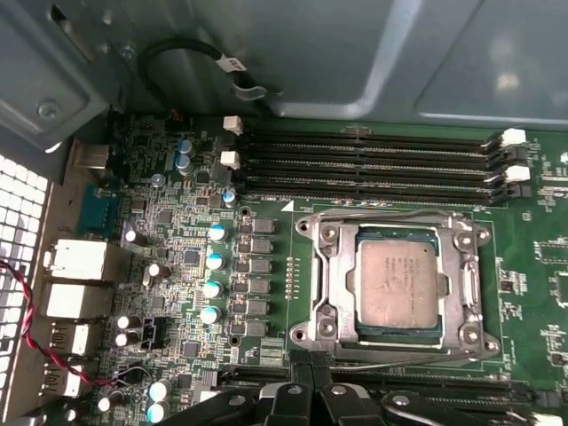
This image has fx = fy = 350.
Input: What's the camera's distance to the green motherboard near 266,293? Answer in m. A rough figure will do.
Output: 0.17 m.
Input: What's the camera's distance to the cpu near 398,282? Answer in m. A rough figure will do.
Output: 0.17 m.
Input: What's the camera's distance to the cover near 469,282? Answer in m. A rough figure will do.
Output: 0.17 m.
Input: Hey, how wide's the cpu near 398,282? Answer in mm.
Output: 41 mm.
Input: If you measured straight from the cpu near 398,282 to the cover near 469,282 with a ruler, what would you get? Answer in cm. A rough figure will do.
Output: 4 cm.
